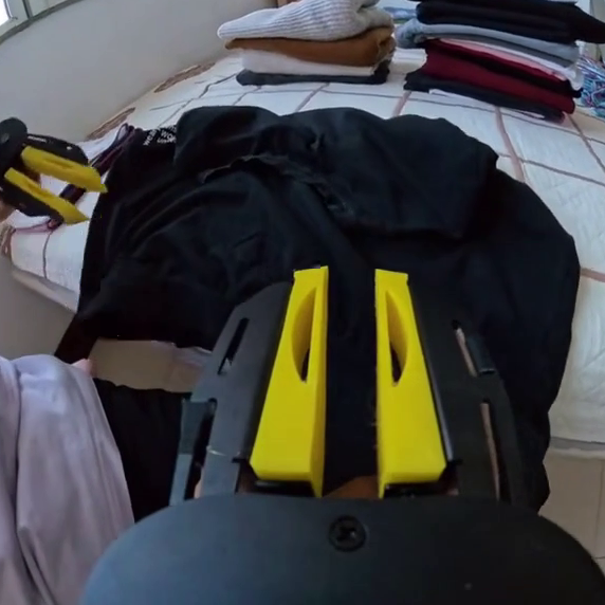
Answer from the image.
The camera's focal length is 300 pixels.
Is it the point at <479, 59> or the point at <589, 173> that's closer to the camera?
The point at <589, 173>.

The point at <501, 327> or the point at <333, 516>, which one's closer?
I'd say the point at <333, 516>.

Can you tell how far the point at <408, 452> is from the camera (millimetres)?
I'd say 59 mm.

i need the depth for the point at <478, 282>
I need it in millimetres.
Estimated at 212 mm.

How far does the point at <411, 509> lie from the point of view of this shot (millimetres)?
About 44 mm from the camera.

